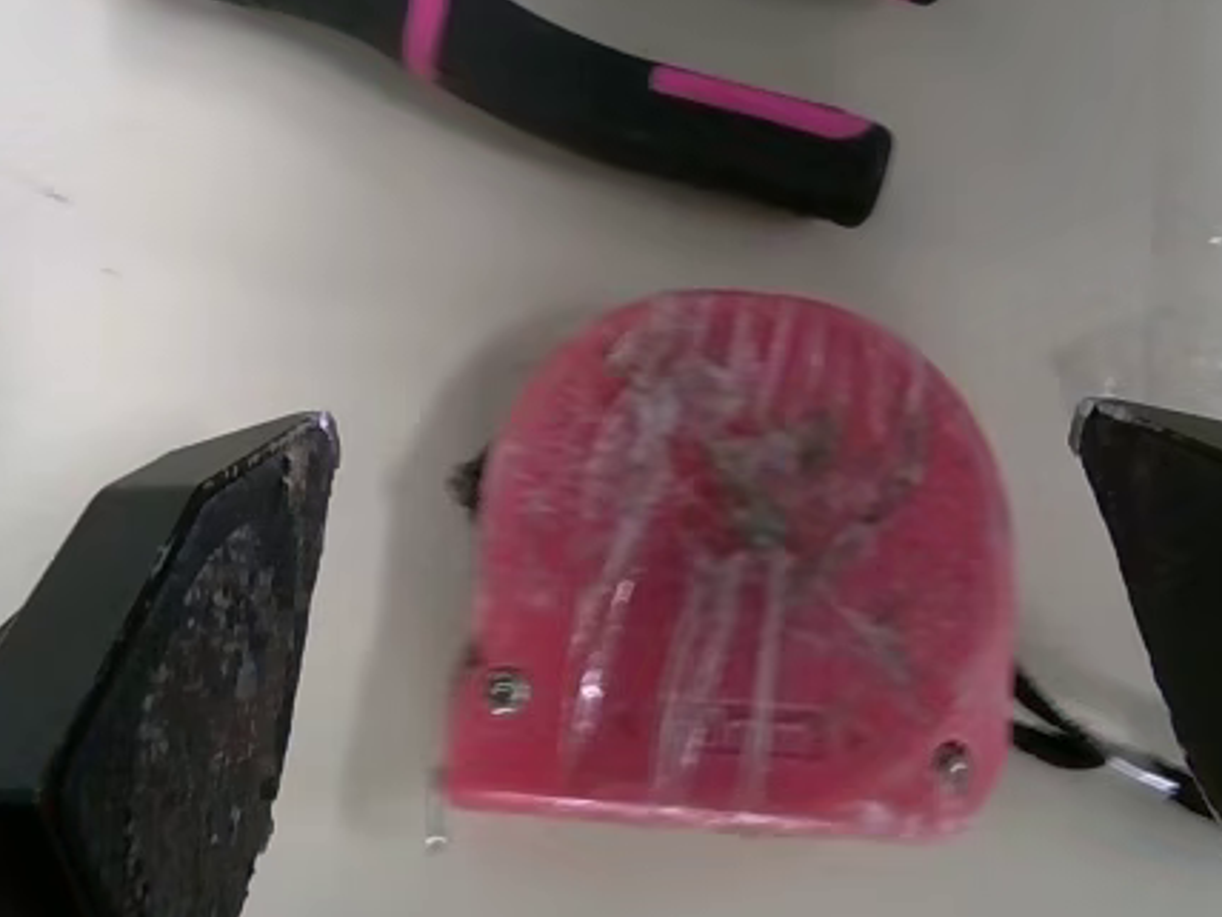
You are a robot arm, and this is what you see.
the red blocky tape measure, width Around 5.3 cm.
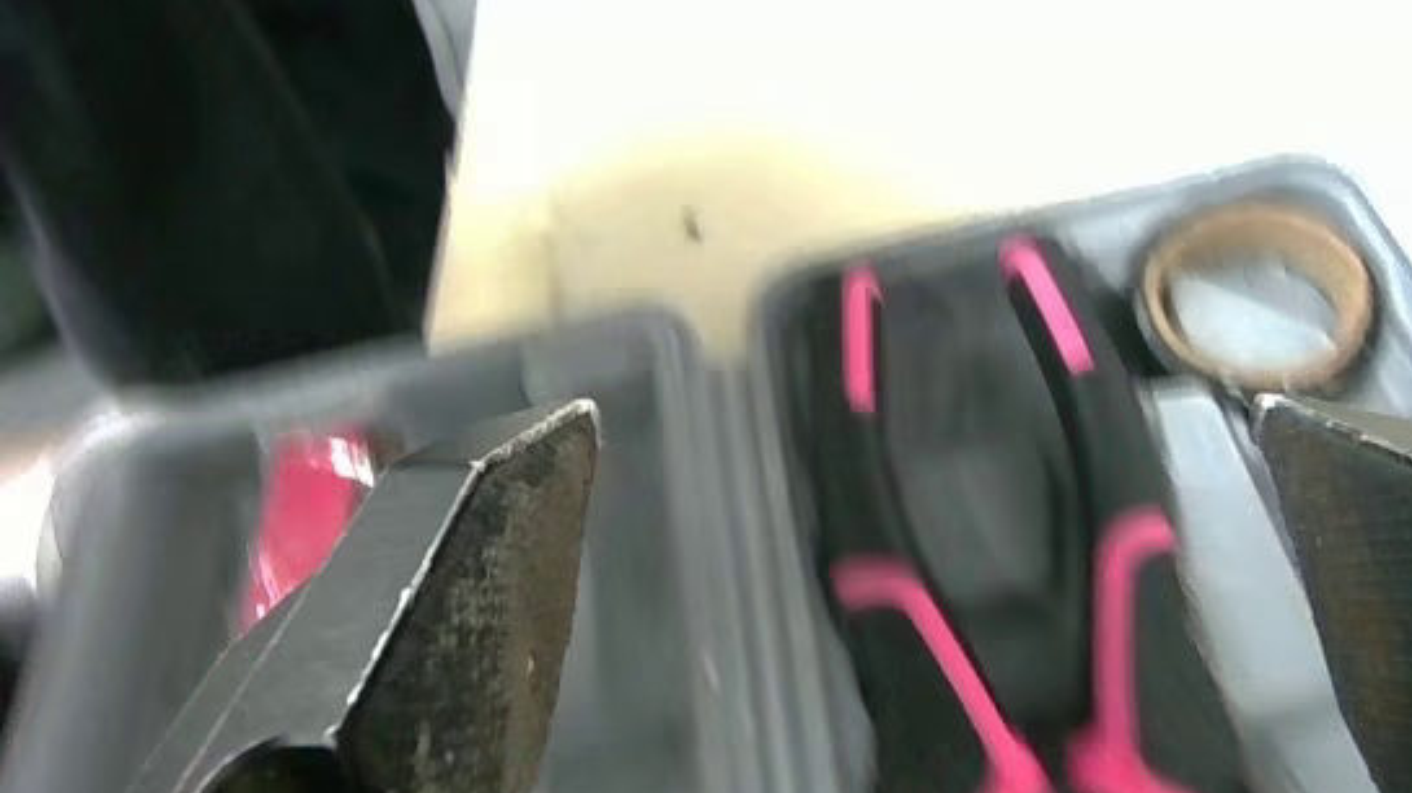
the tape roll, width Around 3.9 cm.
